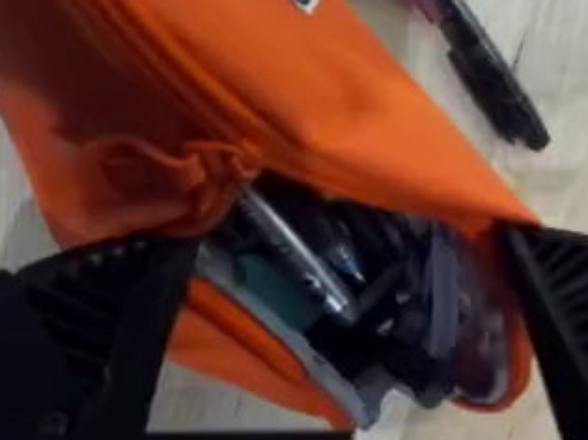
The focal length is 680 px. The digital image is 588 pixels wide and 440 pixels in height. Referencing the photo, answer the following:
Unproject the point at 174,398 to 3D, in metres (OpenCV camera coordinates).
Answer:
(-0.047, 0.071, 0.281)

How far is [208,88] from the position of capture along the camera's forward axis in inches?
6.92

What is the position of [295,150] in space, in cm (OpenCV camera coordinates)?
(0.1, -1.8, 17.7)

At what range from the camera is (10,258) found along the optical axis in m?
0.25

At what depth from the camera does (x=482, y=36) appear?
0.24 m

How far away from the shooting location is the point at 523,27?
25.4 centimetres

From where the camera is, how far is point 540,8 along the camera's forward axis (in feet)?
0.83

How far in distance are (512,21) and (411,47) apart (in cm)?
4.2

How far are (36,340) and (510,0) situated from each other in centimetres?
20.4

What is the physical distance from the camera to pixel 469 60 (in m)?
0.25

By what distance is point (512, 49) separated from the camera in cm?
25.6

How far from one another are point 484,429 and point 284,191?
17.7 cm

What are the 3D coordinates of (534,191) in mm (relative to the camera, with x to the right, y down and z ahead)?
(101, -12, 281)

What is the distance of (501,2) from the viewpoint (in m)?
0.25

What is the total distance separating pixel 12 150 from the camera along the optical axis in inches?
9.23
